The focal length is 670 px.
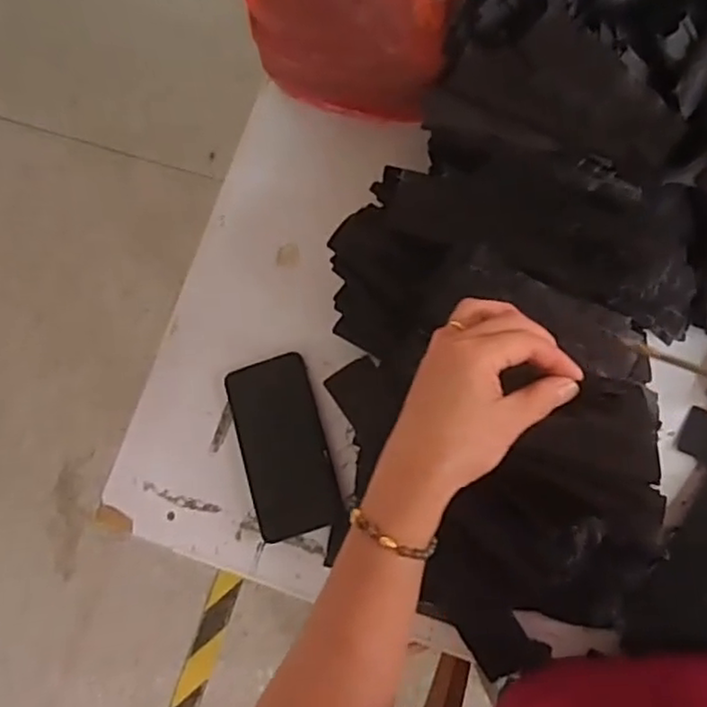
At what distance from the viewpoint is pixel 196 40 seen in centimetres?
187.3

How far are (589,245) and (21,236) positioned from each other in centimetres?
157.0

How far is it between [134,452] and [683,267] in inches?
21.36

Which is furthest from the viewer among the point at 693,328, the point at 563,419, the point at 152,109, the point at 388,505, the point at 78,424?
the point at 152,109

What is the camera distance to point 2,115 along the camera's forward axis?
180.9 cm

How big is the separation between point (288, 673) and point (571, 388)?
0.226 metres

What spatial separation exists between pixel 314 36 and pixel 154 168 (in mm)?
1254

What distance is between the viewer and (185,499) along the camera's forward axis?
679 mm

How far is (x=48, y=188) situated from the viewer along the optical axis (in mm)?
1764

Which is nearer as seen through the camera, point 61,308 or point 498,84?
point 498,84

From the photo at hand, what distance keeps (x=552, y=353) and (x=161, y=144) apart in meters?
1.580

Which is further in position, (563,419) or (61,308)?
(61,308)

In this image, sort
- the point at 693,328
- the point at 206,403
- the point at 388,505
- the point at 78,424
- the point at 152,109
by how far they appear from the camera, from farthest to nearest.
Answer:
1. the point at 152,109
2. the point at 78,424
3. the point at 206,403
4. the point at 693,328
5. the point at 388,505

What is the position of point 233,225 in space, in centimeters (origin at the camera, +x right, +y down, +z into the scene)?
(-11.6, -13.0, 70.4)

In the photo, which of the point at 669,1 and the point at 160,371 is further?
the point at 160,371

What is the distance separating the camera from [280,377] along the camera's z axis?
66.4 centimetres

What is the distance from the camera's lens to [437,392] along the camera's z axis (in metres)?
0.372

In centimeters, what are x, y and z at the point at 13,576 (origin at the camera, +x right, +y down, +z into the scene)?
(-72.1, 48.3, 160.6)

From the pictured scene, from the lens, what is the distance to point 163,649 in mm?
1484

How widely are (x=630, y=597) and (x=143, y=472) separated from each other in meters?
0.465

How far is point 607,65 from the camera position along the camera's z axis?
1.730 ft

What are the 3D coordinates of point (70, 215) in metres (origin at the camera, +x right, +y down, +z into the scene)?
(-0.666, -0.336, 1.747)

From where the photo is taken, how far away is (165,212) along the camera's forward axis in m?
1.706
